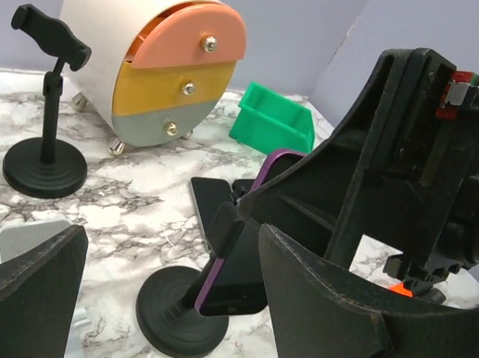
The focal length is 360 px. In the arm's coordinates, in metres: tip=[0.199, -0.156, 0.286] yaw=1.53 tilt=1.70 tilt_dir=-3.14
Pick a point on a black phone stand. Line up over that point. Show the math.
Black phone stand: pixel (181, 316)
Going straight down, the gripper lands: below the picture
Error right in the picture: about 0.084 m
Error up in the picture: about 0.106 m
Picture right, in the arm's axes = (cos(yaw), sin(yaw)) = (cos(1.53), sin(1.53)) = (0.041, 0.999)
Picture up, in the arm's axes = (-sin(yaw), cos(yaw)) = (-0.999, 0.041)
Move = error right * picture right + error up * picture up = 0.084 * (0.041, 0.999) + 0.106 * (-0.999, 0.041) = (-0.102, 0.088) m
New position = tip + move = (0.199, -0.156) + (-0.102, 0.088) = (0.097, -0.068) m
Length of the move = sqrt((-0.102)^2 + 0.088^2) = 0.135 m
Lined up to begin with (within 0.02 m)? 0.135 >= 0.02, so no
